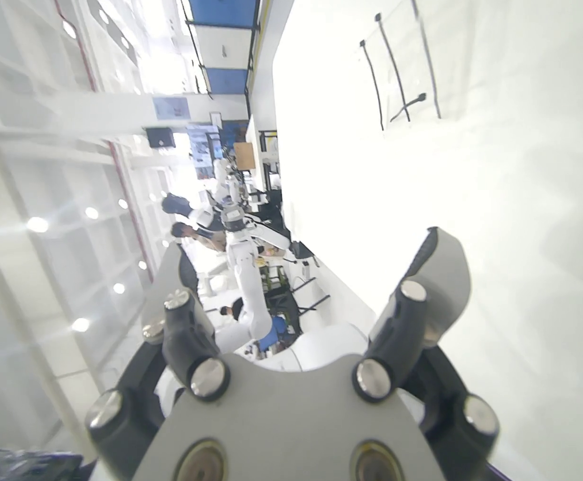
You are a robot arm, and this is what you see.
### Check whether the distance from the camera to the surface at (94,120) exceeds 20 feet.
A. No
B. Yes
A.

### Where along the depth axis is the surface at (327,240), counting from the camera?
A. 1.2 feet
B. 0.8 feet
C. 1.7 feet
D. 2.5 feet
C.

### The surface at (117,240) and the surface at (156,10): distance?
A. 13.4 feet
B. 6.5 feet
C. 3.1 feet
A.

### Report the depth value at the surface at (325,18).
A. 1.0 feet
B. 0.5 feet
A.

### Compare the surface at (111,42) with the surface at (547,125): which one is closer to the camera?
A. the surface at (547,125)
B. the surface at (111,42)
A.

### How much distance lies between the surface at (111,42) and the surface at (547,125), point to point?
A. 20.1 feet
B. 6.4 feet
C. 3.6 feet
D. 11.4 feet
A.

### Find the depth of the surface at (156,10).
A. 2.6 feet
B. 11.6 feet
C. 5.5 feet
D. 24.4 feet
B.

